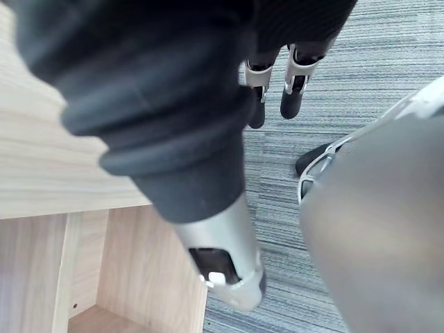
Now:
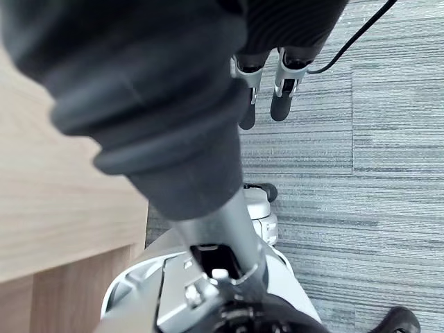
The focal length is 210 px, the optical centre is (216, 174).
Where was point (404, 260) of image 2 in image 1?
out of view
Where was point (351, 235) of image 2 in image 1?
out of view
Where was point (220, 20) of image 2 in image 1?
on the gripper
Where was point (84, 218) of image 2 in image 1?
hidden
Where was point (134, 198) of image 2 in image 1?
hidden
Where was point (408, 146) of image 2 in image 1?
out of view
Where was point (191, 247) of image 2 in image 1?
on the gripper
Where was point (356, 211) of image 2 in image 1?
out of view
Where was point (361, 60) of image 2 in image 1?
out of view
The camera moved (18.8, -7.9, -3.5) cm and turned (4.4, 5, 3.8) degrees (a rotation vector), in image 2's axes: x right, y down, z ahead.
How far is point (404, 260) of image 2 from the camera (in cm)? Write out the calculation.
Same point in image 1: out of view, so can't triangulate
Depth by eye ≈ 48.5 cm
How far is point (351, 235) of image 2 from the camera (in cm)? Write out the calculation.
Same point in image 1: out of view, so can't triangulate
Depth by eye ≈ 51.9 cm
